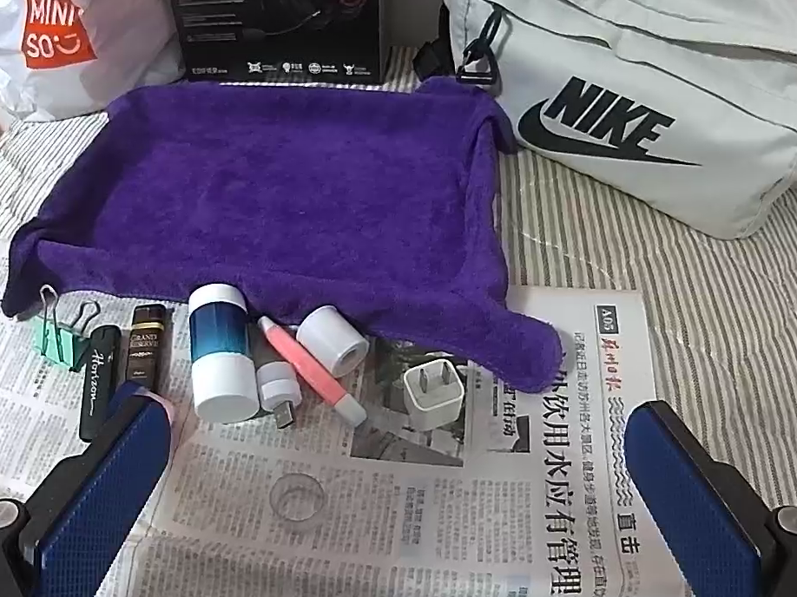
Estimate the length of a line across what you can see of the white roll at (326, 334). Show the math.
True span ≈ 4.0 cm
Endpoints: (308, 316), (357, 365)
Apparent span = √((357 - 308)² + (365 - 316)²) = 69 px
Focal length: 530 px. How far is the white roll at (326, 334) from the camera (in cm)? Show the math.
Distance from the camera = focal length × true span / apparent span = 530 × 4.0 / 69 = 30.7 cm
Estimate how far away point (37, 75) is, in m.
0.43
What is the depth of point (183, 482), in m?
0.25
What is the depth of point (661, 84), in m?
0.33
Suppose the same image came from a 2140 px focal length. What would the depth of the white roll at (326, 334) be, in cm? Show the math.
Distance from the camera = focal length × true span / apparent span = 2140 × 4.0 / 69 = 124.1 cm
